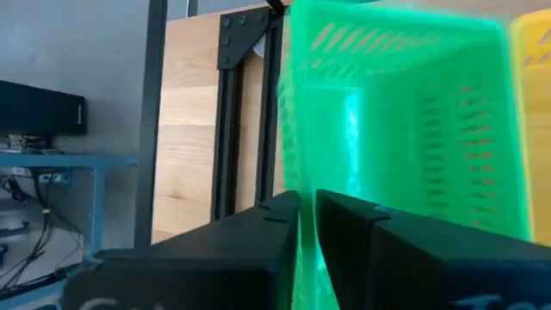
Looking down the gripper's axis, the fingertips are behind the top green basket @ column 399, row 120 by 9.5 centimeters.
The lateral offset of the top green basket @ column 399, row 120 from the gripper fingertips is 7.4 centimeters right.
